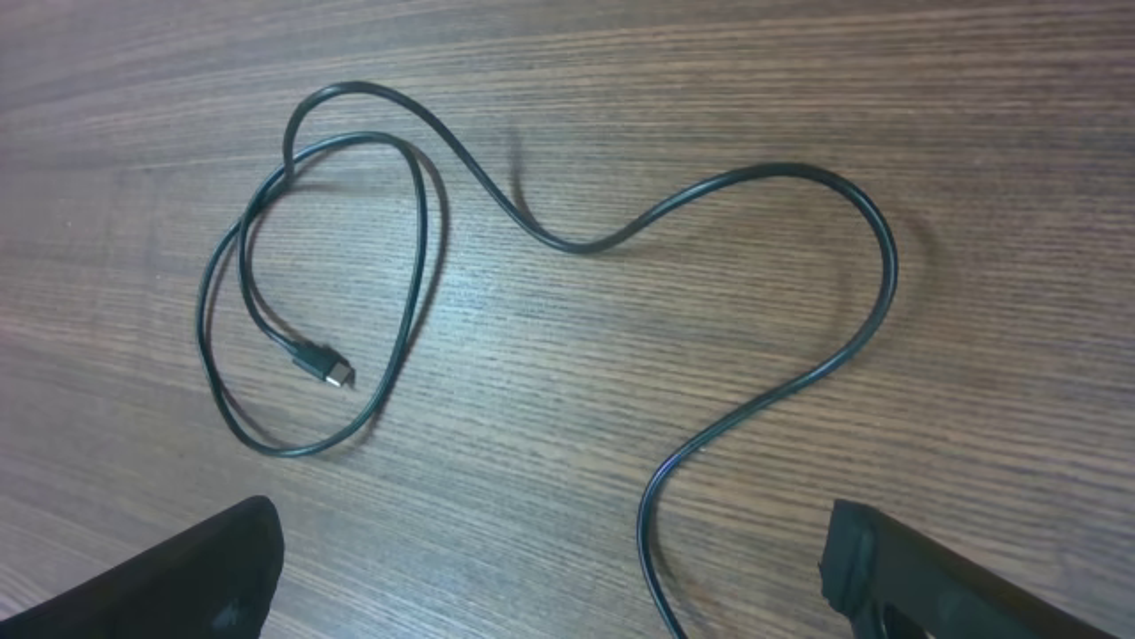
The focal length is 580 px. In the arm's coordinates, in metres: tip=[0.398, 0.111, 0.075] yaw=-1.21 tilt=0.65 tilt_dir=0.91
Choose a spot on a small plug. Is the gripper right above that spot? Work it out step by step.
Small plug: at (316, 357)
Where the gripper would land: (666, 463)
Gap right in the image ≈ -0.139 m
Gap up in the image ≈ 0.033 m
Image right, in the arm's axes = (cos(yaw), sin(yaw)) = (cos(-1.21), sin(-1.21)) = (0.353, -0.936)
Image up, in the arm's axes = (-sin(yaw), cos(yaw)) = (0.936, 0.353)
Move = gap right × image right + gap up × image up = -0.139 × (0.353, -0.936) + 0.033 × (0.936, 0.353) = (-0.018, 0.142) m
Goal = tip + move = (0.398, 0.111) + (-0.018, 0.142) = (0.380, 0.253) m
Distance to move = √((-0.018)² + 0.142²) = 0.143 m
Lined up (within 0.02 m)? 0.143 ≥ 0.02, so no
